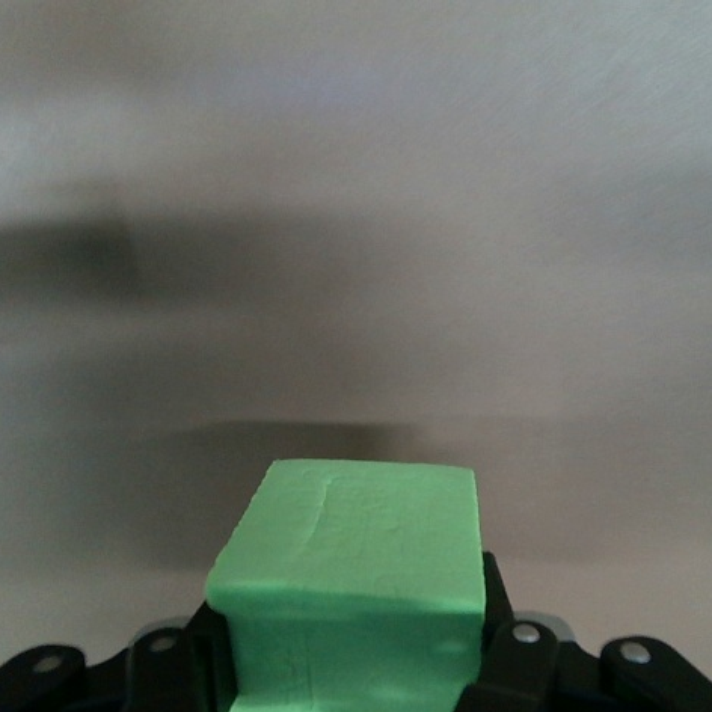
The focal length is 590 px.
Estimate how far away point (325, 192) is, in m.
0.195
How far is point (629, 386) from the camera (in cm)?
21.4
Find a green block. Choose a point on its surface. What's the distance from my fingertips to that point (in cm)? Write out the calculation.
Where the fingertips would meet: pixel (365, 576), depth ≈ 16.4 cm
Green block: pixel (344, 584), depth ≈ 11.7 cm
Forward = object depth − fingertip depth = 11.7 − 16.4 = -4.7 cm
Right of the fingertips ≈ -0.1 cm
Down from the fingertips ≈ -1.5 cm
Total distance = √(forward² + right² + down²) = √((-4.7)² + (-0.1)² + (-1.5)²) = 4.9 cm
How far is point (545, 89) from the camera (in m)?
0.181
